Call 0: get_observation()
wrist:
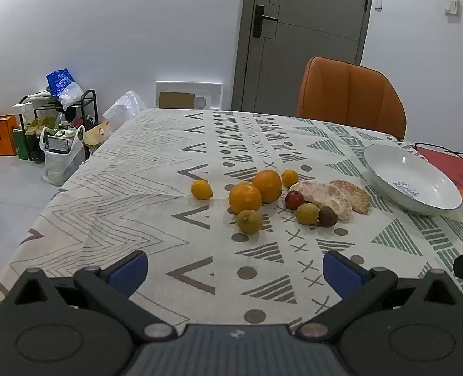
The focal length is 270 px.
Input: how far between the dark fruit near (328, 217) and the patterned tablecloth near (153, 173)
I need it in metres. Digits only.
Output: 0.240
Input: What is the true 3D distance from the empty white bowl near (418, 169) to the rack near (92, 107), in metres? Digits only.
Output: 1.960
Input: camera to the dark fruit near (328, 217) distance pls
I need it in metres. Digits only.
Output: 0.303
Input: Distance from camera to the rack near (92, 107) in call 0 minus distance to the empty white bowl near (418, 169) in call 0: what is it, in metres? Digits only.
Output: 1.260
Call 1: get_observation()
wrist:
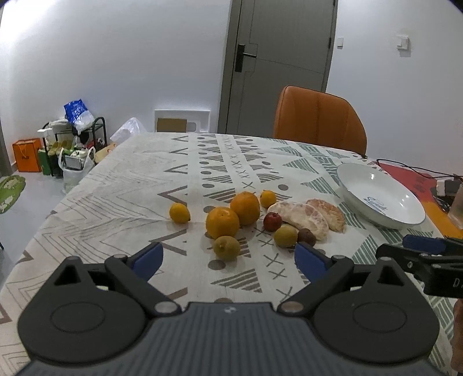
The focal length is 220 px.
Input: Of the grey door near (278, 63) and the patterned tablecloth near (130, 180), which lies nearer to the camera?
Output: patterned tablecloth
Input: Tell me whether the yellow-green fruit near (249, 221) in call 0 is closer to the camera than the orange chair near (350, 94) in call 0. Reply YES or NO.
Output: YES
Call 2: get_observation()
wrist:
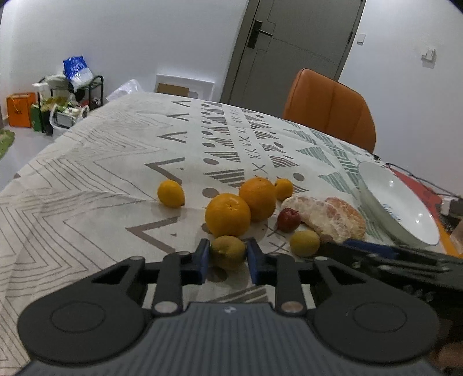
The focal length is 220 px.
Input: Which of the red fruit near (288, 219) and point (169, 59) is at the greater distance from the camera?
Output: point (169, 59)
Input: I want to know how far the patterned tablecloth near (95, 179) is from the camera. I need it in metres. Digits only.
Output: 0.192
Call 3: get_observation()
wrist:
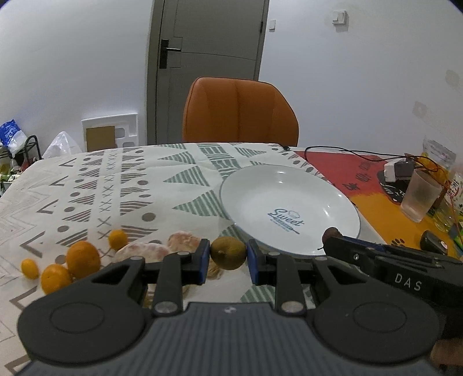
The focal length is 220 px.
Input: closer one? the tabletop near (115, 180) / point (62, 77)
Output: tabletop near (115, 180)
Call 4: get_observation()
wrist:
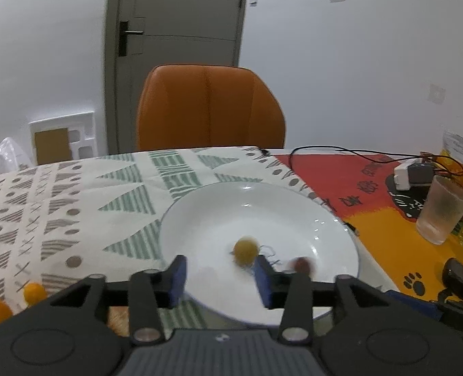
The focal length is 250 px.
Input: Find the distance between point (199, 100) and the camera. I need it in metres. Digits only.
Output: 0.730
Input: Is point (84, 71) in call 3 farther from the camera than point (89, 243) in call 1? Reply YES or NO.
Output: YES
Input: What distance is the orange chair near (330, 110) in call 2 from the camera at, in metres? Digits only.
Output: 0.756
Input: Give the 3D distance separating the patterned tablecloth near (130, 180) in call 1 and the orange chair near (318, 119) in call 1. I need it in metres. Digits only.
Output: 0.804
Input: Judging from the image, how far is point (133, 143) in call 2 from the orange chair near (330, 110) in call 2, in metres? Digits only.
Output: 0.778
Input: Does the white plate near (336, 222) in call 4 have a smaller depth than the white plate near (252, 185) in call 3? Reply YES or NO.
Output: YES
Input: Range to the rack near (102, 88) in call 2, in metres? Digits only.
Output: 1.376
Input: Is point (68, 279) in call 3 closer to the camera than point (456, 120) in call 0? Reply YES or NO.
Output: YES
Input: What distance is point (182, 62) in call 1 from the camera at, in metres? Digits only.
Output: 1.422
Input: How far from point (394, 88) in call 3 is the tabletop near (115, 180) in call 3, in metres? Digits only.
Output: 0.997
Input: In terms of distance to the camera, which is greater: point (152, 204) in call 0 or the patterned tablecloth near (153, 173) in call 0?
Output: patterned tablecloth near (153, 173) in call 0
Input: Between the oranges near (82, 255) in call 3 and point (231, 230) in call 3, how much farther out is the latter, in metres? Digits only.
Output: 0.102
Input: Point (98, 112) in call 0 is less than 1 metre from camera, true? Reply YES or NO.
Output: NO
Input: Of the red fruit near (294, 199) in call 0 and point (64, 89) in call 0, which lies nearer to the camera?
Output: red fruit near (294, 199) in call 0
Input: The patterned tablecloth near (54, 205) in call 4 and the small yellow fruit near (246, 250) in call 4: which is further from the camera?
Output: patterned tablecloth
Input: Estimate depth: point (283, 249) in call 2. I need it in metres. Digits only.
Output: 0.193
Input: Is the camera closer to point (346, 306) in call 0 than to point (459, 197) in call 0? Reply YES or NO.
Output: YES
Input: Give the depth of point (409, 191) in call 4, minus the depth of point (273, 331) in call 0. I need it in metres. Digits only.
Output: 0.440
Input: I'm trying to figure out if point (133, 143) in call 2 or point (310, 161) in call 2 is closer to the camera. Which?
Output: point (133, 143) in call 2
